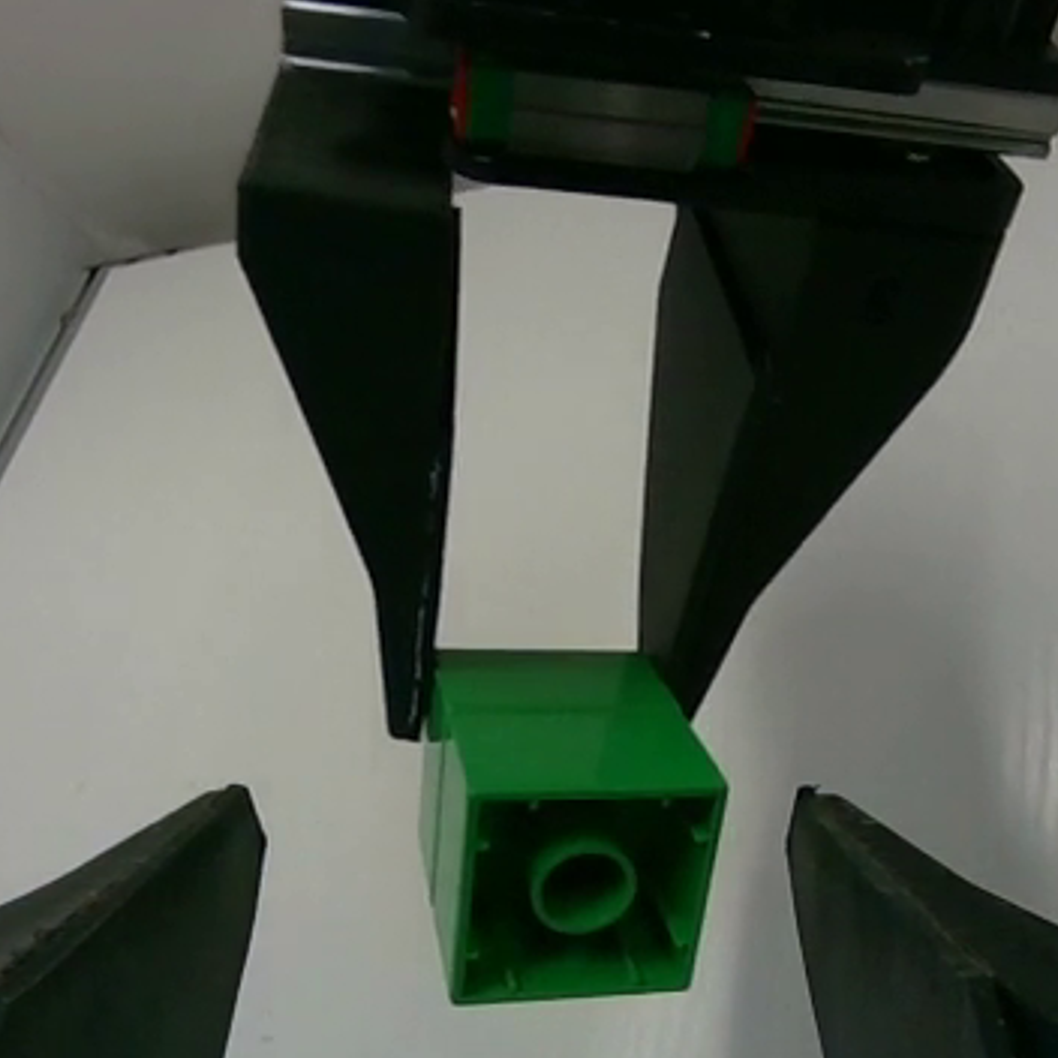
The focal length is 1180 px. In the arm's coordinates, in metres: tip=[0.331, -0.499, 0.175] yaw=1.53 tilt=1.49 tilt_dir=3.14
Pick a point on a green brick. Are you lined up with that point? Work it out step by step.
Green brick: at (572, 791)
Spot straight below the gripper: (519, 827)
Offset right in the picture ≈ 0.012 m
Offset up in the picture ≈ -0.003 m
Picture right, in the arm's axes = (cos(yaw), sin(yaw)) = (cos(1.53), sin(1.53)) = (0.041, 0.999)
Picture up, in the arm's axes = (-sin(yaw), cos(yaw)) = (-0.999, 0.041)
Move = offset right * picture right + offset up * picture up = 0.012 * (0.041, 0.999) + (-0.003) * (-0.999, 0.041) = (0.003, 0.012) m
Target = tip + move = (0.331, -0.499) + (0.003, 0.012) = (0.334, -0.487) m
Length of the move = sqrt(0.003^2 + 0.012^2) = 0.012 m
Lined up (within 0.02 m)? 0.012 < 0.02, so yes
